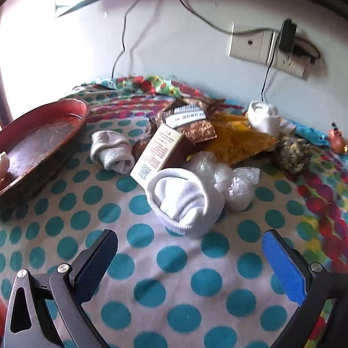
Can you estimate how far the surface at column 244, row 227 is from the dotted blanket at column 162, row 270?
Around 8.6 cm.
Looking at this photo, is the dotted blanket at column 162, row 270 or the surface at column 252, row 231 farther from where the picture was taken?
The surface at column 252, row 231.
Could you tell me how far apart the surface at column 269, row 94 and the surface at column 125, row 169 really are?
Around 35.4 cm.
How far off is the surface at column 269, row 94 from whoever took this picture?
Around 32.6 cm.
